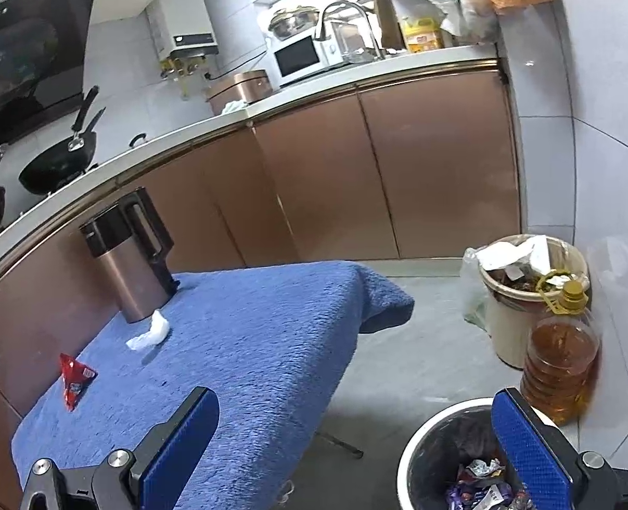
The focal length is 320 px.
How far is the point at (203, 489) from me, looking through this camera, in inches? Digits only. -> 9
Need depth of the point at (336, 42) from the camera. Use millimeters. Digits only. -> 1275
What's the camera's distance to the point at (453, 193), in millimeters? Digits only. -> 954
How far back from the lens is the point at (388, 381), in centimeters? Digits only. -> 82
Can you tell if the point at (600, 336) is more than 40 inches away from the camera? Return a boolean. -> False
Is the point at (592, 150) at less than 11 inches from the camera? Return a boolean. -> False
